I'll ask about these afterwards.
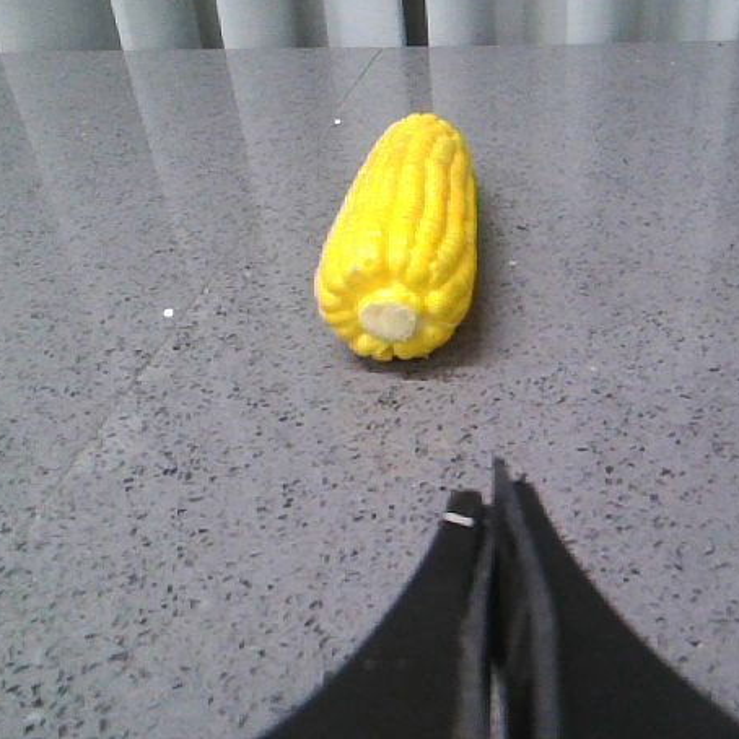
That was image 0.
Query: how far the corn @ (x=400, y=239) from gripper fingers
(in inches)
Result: Roughly 5.6 in.
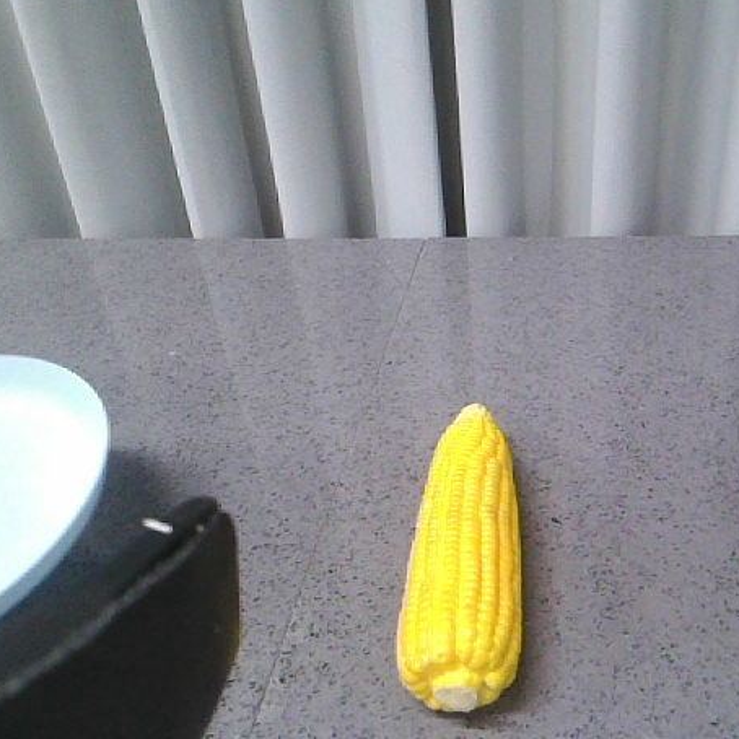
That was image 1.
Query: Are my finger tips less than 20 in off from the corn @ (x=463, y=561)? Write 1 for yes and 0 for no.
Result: 1
